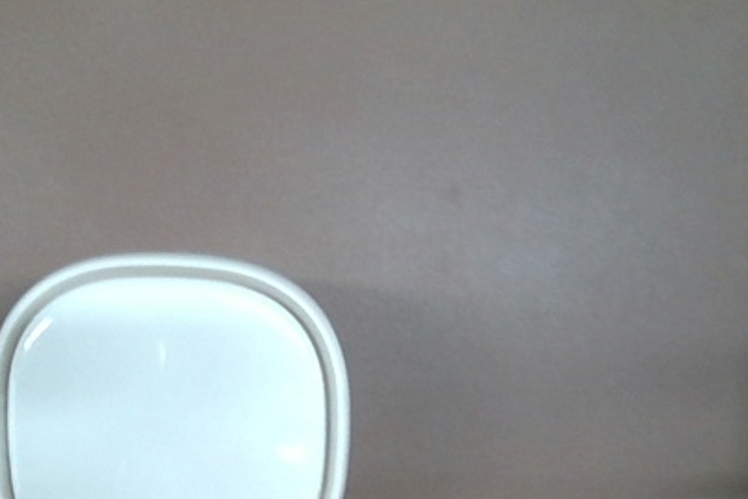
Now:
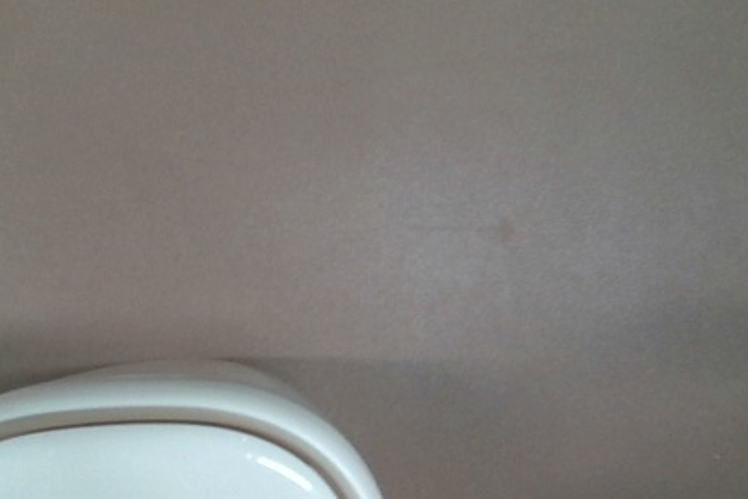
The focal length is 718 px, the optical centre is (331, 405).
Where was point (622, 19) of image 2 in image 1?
[554, 36]
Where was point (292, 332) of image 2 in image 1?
[286, 258]
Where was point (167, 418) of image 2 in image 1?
[201, 278]
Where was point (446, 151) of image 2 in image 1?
[413, 127]
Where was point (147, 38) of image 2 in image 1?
[191, 24]
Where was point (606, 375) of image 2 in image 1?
[526, 311]
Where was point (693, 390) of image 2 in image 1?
[594, 328]
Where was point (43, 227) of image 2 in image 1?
[102, 163]
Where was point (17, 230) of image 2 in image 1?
[82, 164]
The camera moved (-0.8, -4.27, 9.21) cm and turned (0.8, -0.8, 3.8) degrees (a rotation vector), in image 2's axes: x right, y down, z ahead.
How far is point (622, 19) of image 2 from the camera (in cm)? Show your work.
Same point in image 1: (554, 36)
Lens distortion: small
With the camera's turn undone = (554, 36) rotated by (-0.8, 0.8, -3.8) degrees = (539, 33)
Parallax in x = 539 - 622 = -83 px
Pixels from centre = 539 - 331 = 208 px
Depth = (focal length * move right - pixels from centre * move ahead) / parallax = (718 * (-0.8) - 208 * 9.21) / (-83) = (-574.4 - 1915.68) / (-83) = -2490.08 / (-83) = 30.0 cm
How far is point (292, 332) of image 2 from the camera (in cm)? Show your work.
Same point in image 1: (286, 258)
Lens distortion: small
With the camera's turn undone = (286, 258) rotated by (-0.8, 0.8, -3.8) degrees = (287, 271)
Parallax in y = 271 - 332 = -61 px
Pixels from centre = 271 - 405 = -134 px
Depth = (focal length * move down - pixels from centre * move ahead) / parallax = (718 * (-4.27) - (-134) * 9.21) / (-61) = (-3065.86 - (-1234.14)) / (-61) = -1831.72 / (-61) = 30.0 cm
